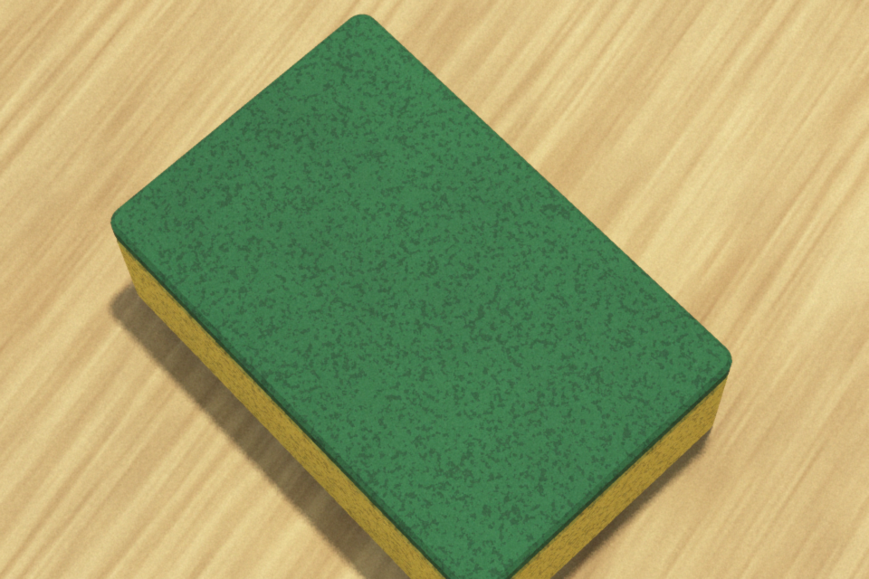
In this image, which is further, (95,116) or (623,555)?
(95,116)

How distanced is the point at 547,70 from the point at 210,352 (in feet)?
0.35

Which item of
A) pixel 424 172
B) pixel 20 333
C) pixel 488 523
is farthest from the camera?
pixel 20 333

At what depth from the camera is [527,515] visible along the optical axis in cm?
41.3

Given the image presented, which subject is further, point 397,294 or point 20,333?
point 20,333

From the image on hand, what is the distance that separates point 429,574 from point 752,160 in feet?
0.41

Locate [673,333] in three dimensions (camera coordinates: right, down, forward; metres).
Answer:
(0.047, 0.009, 0.427)

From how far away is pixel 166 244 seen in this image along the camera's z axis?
0.44 meters

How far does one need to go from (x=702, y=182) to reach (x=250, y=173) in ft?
0.34

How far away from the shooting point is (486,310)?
0.43 metres

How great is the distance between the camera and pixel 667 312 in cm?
42.8

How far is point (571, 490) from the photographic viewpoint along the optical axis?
0.41m

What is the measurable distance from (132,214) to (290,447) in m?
0.06

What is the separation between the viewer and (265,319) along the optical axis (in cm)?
43.0

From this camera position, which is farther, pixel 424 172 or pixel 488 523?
pixel 424 172

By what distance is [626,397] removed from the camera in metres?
0.42

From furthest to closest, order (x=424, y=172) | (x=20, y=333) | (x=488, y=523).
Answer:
(x=20, y=333), (x=424, y=172), (x=488, y=523)

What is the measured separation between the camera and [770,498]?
45.3 cm

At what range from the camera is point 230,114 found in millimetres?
490

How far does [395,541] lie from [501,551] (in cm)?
2.8

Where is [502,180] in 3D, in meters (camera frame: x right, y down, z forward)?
(0.014, -0.022, 0.440)

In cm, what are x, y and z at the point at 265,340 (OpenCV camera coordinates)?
(-3.4, 1.0, 42.8)

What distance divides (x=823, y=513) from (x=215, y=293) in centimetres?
13.5
